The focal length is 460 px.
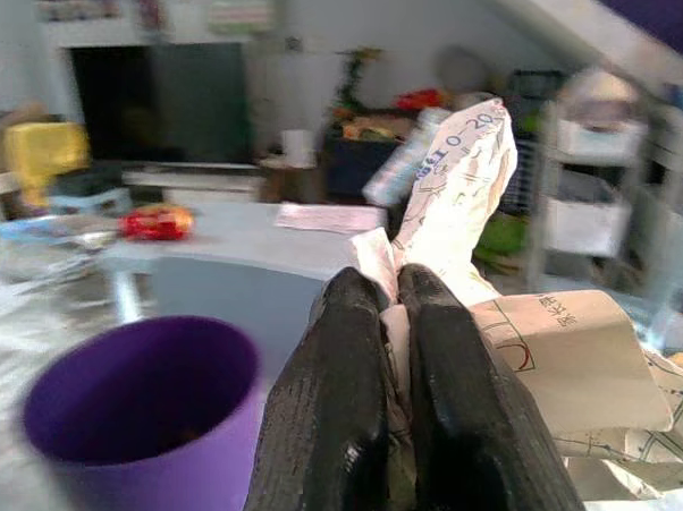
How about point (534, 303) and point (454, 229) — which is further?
point (454, 229)

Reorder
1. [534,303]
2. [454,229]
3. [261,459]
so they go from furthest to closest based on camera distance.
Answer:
1. [454,229]
2. [534,303]
3. [261,459]

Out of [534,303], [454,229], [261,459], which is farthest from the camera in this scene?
[454,229]

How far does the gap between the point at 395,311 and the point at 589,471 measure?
48mm

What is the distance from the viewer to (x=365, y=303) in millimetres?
73

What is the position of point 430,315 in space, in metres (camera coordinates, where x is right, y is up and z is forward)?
(0.013, -0.009, 0.069)

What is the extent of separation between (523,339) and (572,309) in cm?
1.1

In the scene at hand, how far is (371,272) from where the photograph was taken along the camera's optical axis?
8.6 cm

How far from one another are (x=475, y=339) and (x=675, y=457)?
0.160 ft

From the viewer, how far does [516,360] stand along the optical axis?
0.08 metres

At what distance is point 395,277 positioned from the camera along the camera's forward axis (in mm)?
87

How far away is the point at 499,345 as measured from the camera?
0.264 feet

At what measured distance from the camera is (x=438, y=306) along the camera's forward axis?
0.07 metres

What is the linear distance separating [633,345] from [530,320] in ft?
0.05

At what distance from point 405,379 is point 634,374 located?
39 millimetres

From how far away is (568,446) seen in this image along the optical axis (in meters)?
0.08

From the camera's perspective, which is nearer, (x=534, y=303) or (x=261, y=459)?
(x=261, y=459)

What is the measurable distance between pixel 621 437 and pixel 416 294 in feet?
0.15

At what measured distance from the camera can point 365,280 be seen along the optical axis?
0.271ft

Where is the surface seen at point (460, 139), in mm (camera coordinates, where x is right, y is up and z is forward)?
(32, 31, 125)

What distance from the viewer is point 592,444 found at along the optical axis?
0.266 feet

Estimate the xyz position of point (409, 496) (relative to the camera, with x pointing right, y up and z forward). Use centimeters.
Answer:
(1.0, -3.4, 6.6)

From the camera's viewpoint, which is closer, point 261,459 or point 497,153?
point 261,459
